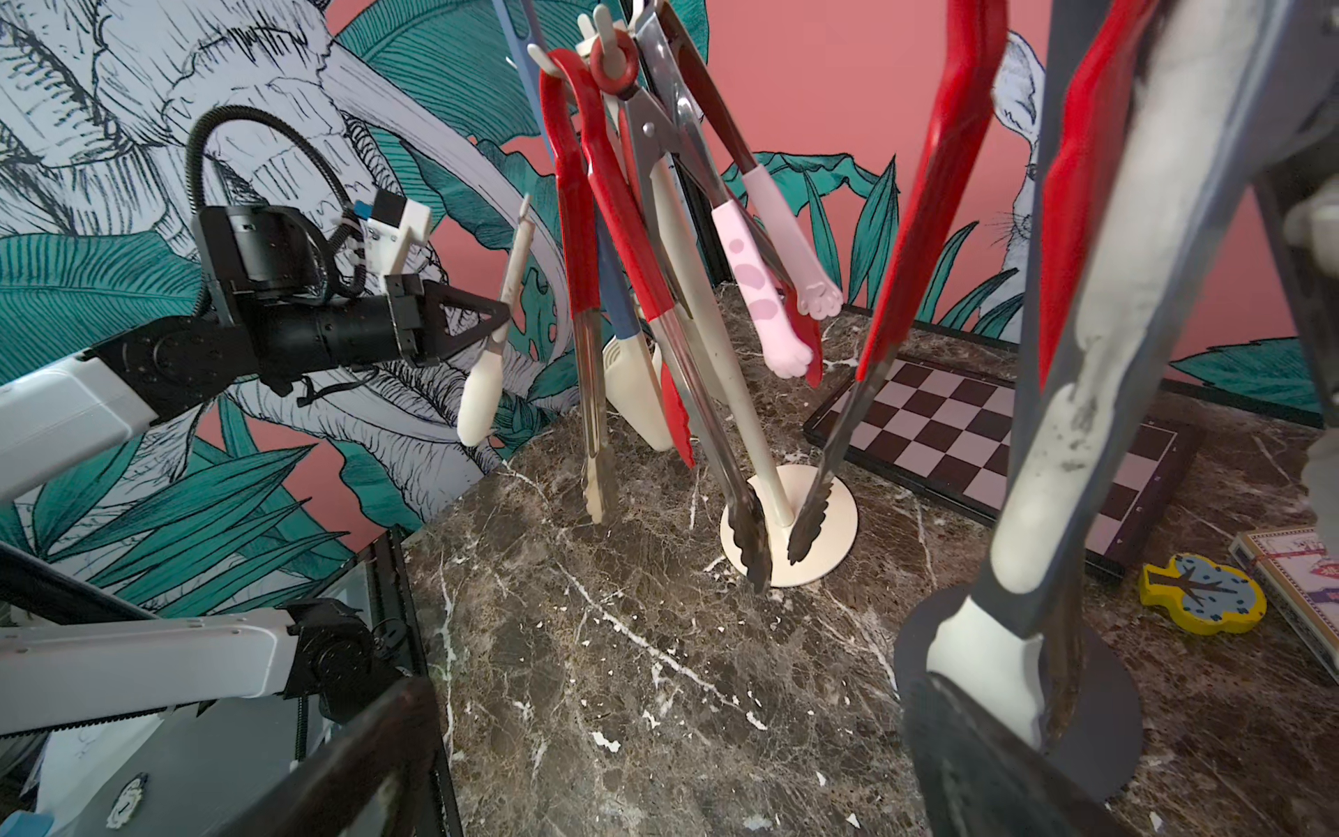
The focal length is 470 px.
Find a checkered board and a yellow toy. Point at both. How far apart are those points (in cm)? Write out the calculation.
Checkered board: at (932, 434), depth ~ 46.1 cm
Yellow toy: at (1211, 597), depth ~ 31.0 cm
Gap in the image plane ~ 14.1 cm
Depth gap = 46.1 - 31.0 = 15.1 cm
Total distance = sqrt(gap in the image plane**2 + depth gap**2) = sqrt(14.1**2 + 15.1**2) = 20.7 cm
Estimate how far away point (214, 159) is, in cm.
51.1
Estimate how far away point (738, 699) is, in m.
0.40
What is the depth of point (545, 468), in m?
0.72
